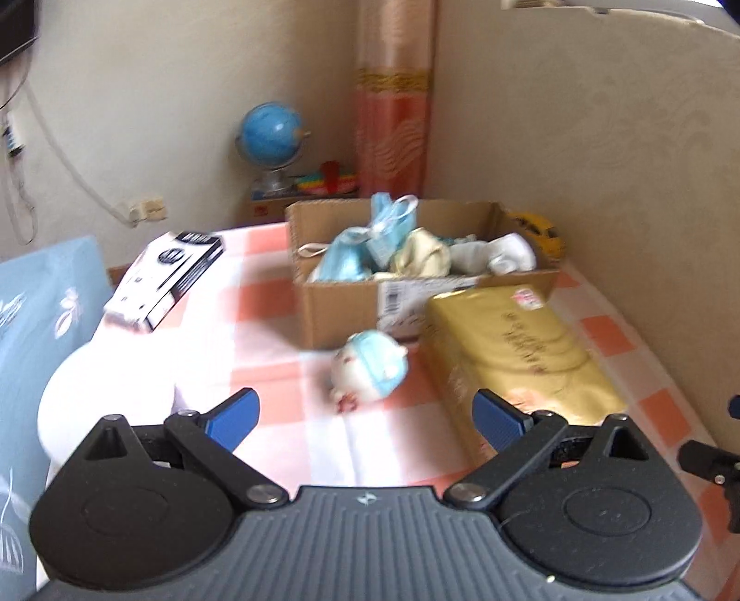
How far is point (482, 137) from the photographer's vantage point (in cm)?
56.9

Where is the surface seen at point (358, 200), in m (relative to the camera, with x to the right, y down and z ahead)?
(-0.007, -0.110, 0.334)

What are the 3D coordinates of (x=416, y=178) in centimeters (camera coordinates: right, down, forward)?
(13.5, -35.0, 85.8)

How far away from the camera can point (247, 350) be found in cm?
27.3

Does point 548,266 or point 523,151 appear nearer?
point 548,266

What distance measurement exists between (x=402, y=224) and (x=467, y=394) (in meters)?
0.154

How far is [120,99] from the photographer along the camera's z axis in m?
0.775

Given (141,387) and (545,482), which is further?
(141,387)

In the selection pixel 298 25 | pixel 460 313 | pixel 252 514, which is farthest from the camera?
pixel 298 25

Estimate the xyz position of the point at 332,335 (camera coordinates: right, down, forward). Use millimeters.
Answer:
(-26, 19, 262)

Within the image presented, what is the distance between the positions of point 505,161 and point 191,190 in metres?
1.052

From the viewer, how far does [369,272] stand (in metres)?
0.304

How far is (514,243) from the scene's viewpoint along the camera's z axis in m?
0.264

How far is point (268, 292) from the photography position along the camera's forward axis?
33.1 cm

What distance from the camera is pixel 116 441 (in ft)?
0.244

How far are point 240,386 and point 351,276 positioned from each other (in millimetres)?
125

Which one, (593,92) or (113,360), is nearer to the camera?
(113,360)

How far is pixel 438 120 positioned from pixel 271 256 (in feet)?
1.928

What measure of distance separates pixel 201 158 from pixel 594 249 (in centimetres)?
117.3

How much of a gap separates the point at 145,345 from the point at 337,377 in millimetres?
190

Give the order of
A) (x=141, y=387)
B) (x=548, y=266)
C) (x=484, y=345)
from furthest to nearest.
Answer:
1. (x=548, y=266)
2. (x=484, y=345)
3. (x=141, y=387)

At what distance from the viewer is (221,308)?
1.024 ft

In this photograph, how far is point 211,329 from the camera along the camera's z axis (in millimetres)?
291
